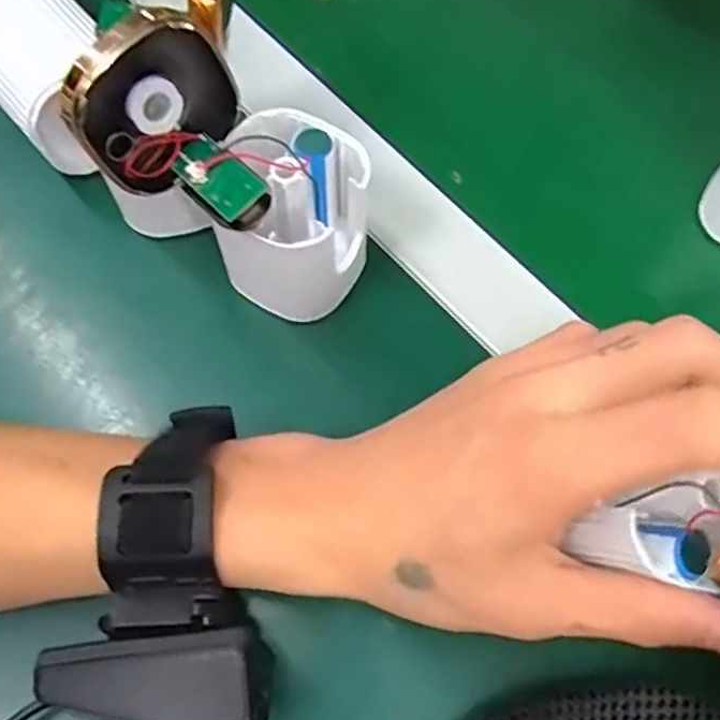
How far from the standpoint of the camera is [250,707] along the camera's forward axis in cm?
20.9

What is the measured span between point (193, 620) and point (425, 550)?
0.08 metres

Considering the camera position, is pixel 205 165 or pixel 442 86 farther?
pixel 442 86

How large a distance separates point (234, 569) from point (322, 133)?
15.7cm

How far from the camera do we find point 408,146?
42.8cm

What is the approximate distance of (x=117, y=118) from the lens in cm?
22.4

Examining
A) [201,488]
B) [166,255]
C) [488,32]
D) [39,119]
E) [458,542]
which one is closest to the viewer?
[458,542]

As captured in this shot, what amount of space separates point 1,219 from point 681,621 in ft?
1.03

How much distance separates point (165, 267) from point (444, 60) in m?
0.22

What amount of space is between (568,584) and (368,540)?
59 millimetres

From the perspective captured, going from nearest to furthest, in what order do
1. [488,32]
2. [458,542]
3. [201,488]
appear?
[458,542]
[201,488]
[488,32]

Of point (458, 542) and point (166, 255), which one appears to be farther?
point (166, 255)

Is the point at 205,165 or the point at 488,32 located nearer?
the point at 205,165

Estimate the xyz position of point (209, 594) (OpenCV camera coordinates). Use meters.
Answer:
(-0.048, 0.075, 0.224)

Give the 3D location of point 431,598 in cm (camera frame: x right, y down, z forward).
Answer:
(2.1, 7.0, 20.7)

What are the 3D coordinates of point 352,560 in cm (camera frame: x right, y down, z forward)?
(-0.2, 6.0, 21.1)

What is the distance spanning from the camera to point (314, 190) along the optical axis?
0.26 metres

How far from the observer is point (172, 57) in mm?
224

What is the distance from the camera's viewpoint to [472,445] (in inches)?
7.86

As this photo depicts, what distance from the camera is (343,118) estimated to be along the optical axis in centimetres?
34.1

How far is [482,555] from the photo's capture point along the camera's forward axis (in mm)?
197

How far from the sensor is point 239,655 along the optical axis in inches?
8.37

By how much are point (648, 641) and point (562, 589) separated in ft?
0.09
